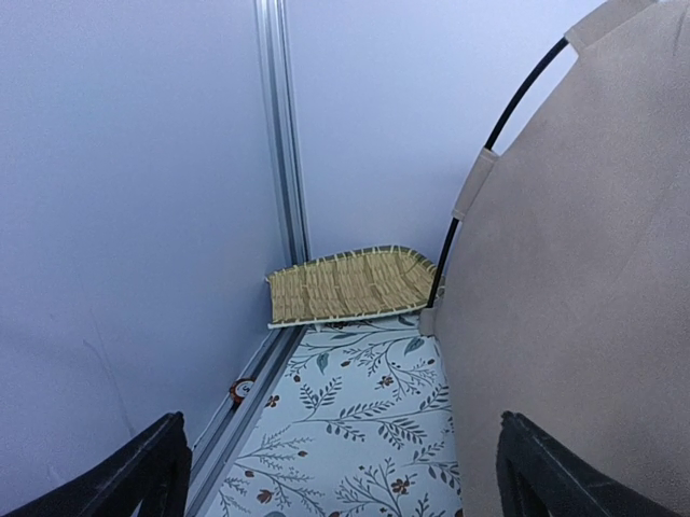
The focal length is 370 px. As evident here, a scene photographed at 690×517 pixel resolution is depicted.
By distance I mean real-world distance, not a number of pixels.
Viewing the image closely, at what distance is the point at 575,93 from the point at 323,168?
0.358 metres

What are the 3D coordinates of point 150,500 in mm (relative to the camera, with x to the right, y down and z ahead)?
(-51, 66, 74)

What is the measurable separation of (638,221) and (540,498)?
13.2 cm

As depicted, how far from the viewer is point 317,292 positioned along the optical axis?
0.460 metres

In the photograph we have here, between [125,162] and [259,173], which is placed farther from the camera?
[259,173]

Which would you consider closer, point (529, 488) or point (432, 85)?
point (529, 488)

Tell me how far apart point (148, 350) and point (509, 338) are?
0.274 m

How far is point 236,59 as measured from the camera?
14.99 inches

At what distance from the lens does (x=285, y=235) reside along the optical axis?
0.523 metres

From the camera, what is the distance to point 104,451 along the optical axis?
0.206 m

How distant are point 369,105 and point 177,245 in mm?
296

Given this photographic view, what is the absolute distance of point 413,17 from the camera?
39.1cm

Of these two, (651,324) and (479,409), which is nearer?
(651,324)

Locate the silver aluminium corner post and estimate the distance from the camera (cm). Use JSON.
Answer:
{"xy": [283, 162], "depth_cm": 48.6}

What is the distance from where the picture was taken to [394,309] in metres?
0.394

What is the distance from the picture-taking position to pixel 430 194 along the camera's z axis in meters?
0.475

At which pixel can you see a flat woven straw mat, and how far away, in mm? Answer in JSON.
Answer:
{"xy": [345, 284], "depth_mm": 481}

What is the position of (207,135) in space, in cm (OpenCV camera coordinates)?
(-13.6, -12.0, 34.3)

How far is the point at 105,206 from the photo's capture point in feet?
0.738
